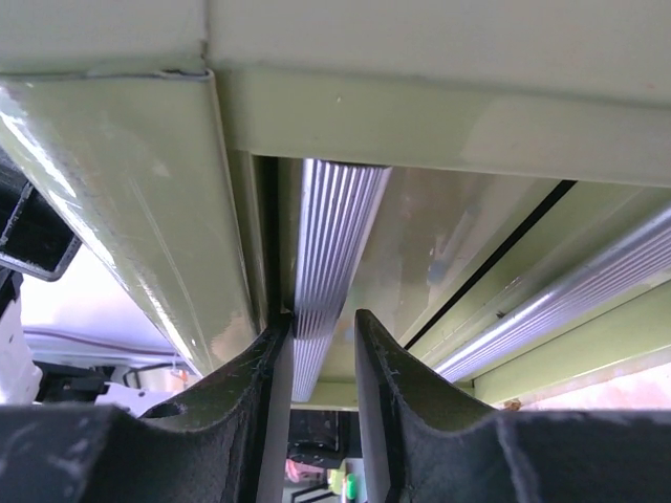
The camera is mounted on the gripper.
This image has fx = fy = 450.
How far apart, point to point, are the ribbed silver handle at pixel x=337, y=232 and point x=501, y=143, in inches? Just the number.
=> 1.5
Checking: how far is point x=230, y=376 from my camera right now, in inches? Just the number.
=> 3.5
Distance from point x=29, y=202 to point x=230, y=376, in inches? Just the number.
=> 5.7
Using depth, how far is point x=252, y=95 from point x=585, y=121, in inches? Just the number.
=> 1.7
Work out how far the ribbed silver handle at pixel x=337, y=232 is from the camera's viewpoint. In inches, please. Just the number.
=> 3.6
